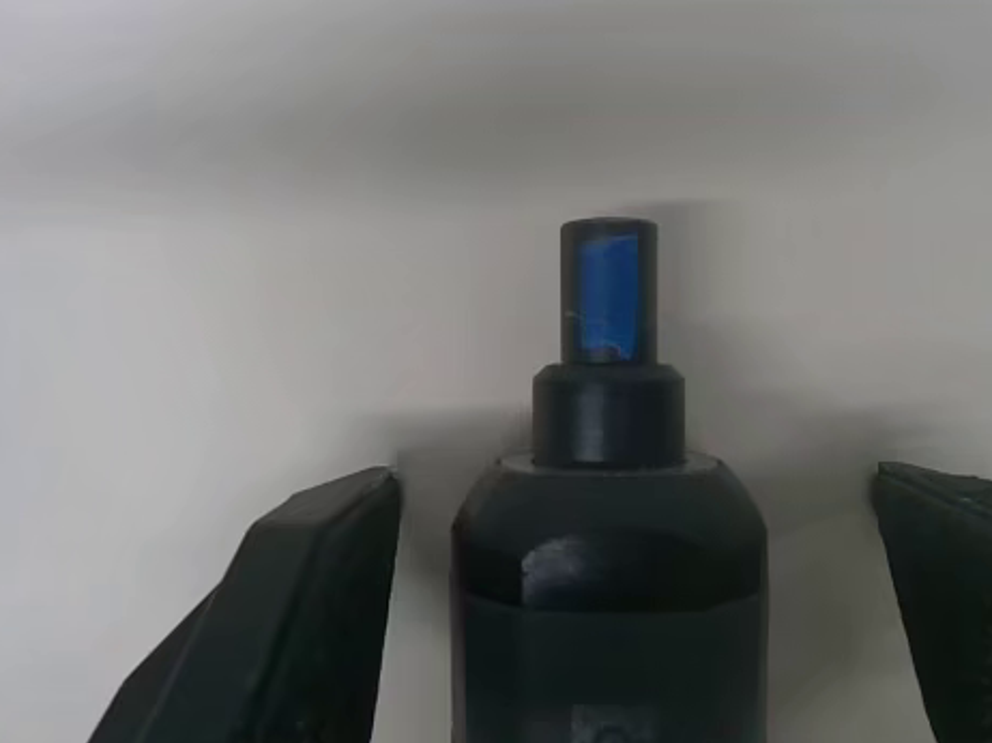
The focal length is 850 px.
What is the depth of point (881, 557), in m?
0.106
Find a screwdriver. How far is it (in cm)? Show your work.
Pixel: (608, 606)
Edges: (451, 573), (767, 573)
Apparent size = 767 − 451 = 316 px
Actual size ≈ 3.2 cm
Distance = focal length × actual size / apparent size = 850 × 3.2 / 316 = 8.6 cm
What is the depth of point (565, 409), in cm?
8.8
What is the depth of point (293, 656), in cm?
6.4
